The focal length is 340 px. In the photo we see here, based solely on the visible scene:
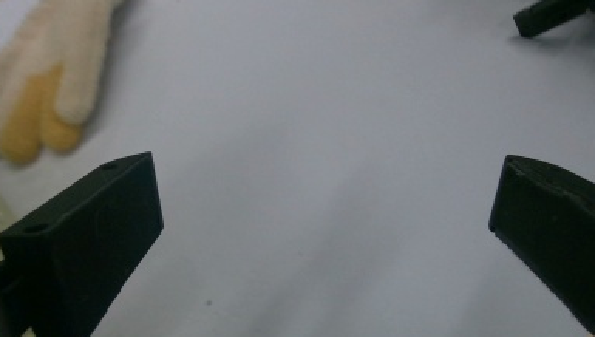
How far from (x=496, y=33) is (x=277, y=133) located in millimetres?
203

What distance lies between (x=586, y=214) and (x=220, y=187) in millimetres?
174

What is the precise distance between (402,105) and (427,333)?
0.144 meters

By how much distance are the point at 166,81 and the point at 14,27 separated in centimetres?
16.6

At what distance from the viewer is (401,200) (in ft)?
0.635

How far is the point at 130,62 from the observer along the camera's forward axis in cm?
26.8

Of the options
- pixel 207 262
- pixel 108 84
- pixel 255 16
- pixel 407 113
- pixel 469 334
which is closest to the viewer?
pixel 469 334

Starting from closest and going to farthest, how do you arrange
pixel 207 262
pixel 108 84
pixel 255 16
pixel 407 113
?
pixel 207 262 → pixel 407 113 → pixel 108 84 → pixel 255 16

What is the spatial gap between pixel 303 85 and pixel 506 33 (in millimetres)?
175

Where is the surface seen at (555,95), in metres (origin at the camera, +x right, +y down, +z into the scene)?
(0.183, -0.052, 0.232)

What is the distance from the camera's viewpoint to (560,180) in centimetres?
6.7

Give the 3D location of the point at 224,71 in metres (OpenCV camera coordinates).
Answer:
(-0.055, -0.074, 0.258)

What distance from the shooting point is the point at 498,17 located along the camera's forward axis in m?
0.281

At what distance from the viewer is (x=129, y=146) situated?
222 mm

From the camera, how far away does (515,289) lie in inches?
6.42

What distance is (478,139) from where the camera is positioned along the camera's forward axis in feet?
0.700

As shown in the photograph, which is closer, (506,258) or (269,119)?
(506,258)

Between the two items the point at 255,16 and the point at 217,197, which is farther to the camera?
the point at 255,16

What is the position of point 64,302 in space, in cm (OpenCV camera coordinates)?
(-3.8, 2.2, 5.5)

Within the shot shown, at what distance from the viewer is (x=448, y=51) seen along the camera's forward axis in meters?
0.260

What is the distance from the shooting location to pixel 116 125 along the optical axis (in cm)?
23.2

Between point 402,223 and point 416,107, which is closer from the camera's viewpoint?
point 402,223

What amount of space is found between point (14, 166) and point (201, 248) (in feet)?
0.460
